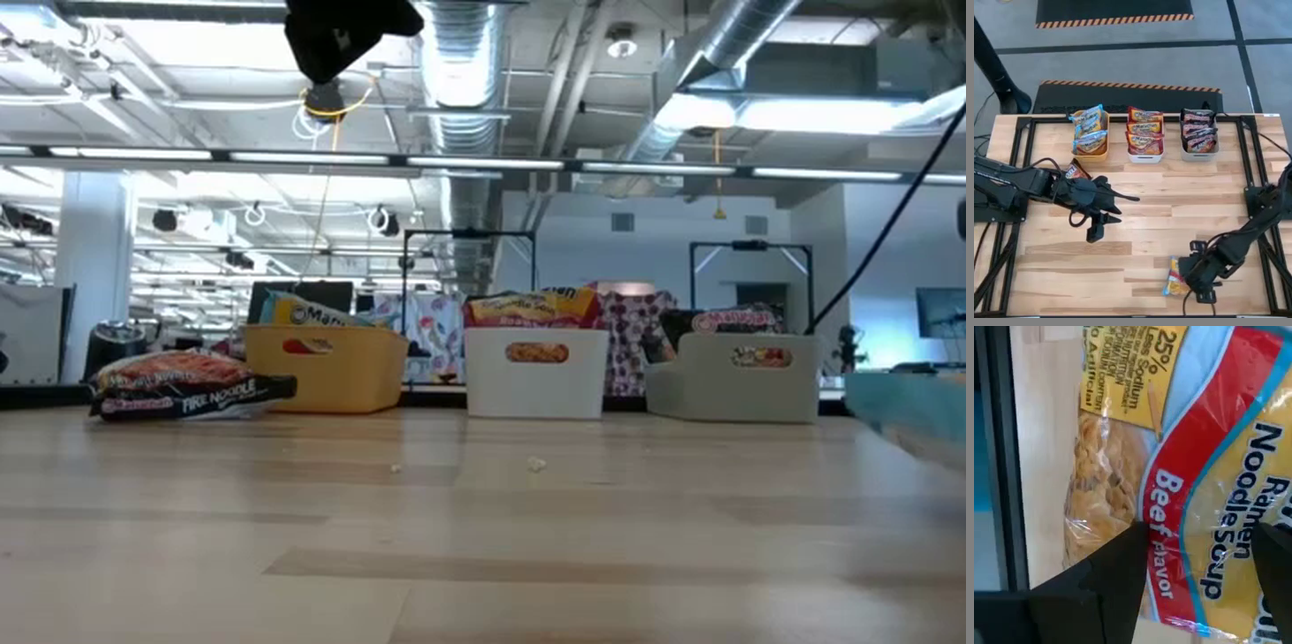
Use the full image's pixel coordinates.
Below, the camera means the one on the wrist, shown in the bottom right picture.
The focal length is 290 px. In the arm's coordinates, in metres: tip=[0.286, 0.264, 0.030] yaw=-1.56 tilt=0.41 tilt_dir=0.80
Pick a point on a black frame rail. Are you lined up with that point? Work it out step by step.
Black frame rail: at (999, 459)
Spot straight below the gripper: (1202, 535)
Gap right in the image: about -0.126 m
Gap up in the image: about 0.030 m
Image right, in the arm's axes = (cos(yaw), sin(yaw)) = (cos(-1.56), sin(-1.56)) = (0.011, -1.000)
Image up, in the arm's axes = (-sin(yaw), cos(yaw)) = (1.000, 0.011)
Move = gap right * image right + gap up * image up = -0.126 * (0.011, -1.000) + 0.030 * (1.000, 0.011) = (0.029, 0.126) m
Target = tip + move = (0.286, 0.264) + (0.029, 0.126) = (0.315, 0.390) m
Distance to move = sqrt(0.029^2 + 0.126^2) = 0.129 m
Lined up (within 0.02 m)? 0.129 >= 0.02, so no
